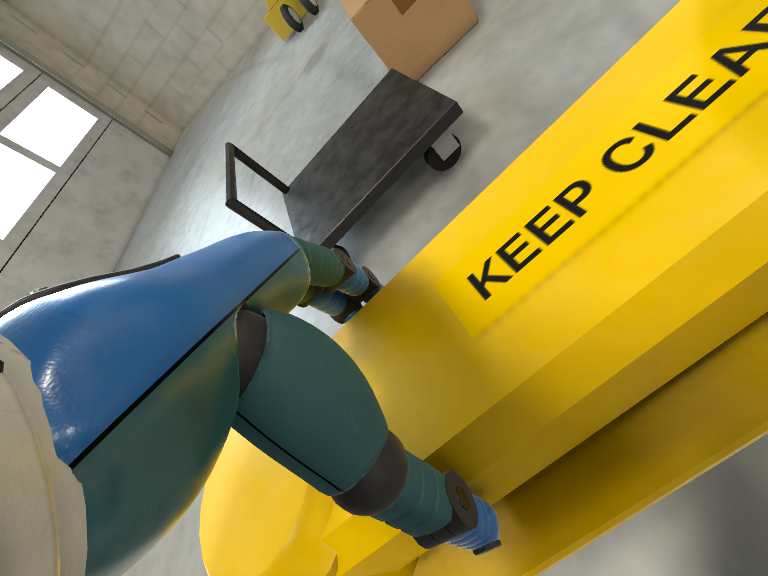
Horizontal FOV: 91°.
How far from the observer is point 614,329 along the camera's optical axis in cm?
11.2

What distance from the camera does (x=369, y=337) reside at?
0.584 ft

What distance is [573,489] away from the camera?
0.466 feet

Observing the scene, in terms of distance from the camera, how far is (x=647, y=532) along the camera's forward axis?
36.1 cm

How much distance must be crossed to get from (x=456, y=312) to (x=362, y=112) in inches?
36.49

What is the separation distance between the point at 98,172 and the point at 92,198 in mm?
312

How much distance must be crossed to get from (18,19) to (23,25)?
0.059 m

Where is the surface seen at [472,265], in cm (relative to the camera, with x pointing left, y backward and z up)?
(-3.7, -15.6, 0.9)

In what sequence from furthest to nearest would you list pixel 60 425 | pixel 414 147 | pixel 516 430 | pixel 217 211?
pixel 217 211
pixel 414 147
pixel 516 430
pixel 60 425

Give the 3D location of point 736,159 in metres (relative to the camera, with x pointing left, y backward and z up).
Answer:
(-0.102, -0.109, 0.037)

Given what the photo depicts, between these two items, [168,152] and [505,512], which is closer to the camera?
[505,512]

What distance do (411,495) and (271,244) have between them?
0.266 feet

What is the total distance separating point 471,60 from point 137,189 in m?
3.769

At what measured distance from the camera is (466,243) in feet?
0.540

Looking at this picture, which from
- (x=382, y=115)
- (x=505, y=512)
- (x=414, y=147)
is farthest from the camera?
(x=382, y=115)

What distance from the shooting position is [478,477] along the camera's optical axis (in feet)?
0.418

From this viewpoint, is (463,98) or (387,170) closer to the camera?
(387,170)

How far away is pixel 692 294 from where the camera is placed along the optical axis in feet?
0.350

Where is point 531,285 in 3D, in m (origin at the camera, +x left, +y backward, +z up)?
(-0.052, -0.133, 0.001)

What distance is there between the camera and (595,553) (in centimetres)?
37.8

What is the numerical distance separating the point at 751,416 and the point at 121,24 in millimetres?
5126

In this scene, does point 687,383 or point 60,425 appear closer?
point 60,425

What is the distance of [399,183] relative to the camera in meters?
0.919
